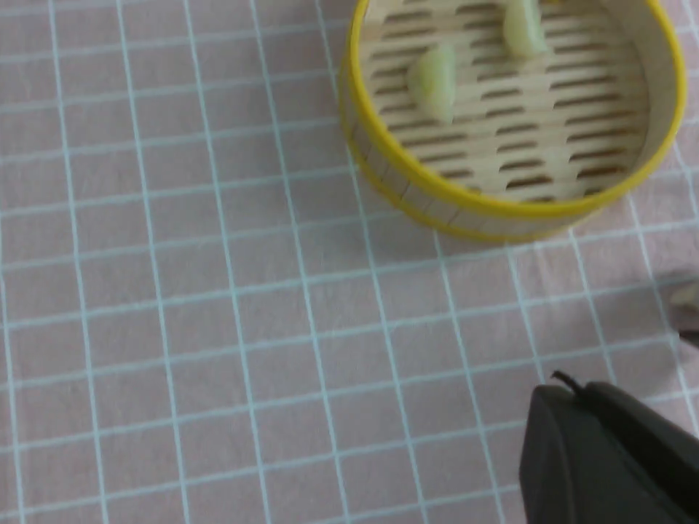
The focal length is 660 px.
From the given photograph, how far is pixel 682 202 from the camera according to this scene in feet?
1.678

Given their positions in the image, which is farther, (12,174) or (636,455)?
(12,174)

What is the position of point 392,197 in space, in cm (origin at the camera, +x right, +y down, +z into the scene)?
(3.0, -4.5, 46.5)

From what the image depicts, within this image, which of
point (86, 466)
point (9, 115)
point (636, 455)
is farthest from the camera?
point (9, 115)

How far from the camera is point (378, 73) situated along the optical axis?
1.562ft

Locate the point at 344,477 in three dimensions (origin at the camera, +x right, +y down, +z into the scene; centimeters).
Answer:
(-0.3, 13.9, 42.2)

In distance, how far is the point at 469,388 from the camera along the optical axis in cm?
44.9

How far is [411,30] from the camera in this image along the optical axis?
1.595 ft

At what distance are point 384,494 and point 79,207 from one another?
28.1cm

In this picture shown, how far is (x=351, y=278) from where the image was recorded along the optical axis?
45.8 centimetres

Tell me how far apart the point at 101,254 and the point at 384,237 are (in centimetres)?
19.5

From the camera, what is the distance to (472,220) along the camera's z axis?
1.446 ft

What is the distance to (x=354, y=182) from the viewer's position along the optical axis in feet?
1.567

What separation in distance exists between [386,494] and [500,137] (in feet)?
0.828

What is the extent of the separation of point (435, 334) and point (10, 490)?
28.7cm

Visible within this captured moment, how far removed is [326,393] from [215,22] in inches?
11.39

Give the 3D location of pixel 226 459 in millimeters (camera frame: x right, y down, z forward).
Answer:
(-79, 126, 415)

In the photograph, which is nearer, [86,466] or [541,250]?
[86,466]

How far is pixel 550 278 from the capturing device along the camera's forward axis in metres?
0.479

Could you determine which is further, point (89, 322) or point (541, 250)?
point (541, 250)

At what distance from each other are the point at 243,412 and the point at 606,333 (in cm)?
25.8

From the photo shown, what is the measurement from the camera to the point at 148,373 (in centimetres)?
42.3

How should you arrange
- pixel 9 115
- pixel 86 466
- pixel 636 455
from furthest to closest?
pixel 9 115 > pixel 86 466 > pixel 636 455
